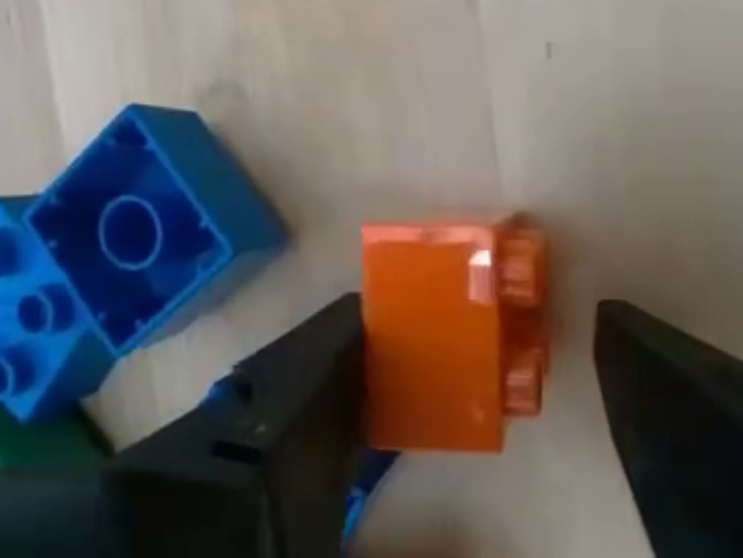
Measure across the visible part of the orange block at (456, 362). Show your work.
Actual span ~ 3.1 cm
Opposite edges: (453, 219), (458, 449)
Span in pixels = sqrt((458 - 453)**2 + (449 - 219)**2) = 230 px
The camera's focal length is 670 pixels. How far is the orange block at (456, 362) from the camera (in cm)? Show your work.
Distance from the camera = focal length * actual span / span in pixels = 670 * 3.1 / 230 = 9.0 cm
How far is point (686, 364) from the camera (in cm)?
7.8
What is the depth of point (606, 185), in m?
0.112
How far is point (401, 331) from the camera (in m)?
0.091
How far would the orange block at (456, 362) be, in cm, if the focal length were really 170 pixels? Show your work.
Distance from the camera = focal length * actual span / span in pixels = 170 * 3.1 / 230 = 2.3 cm
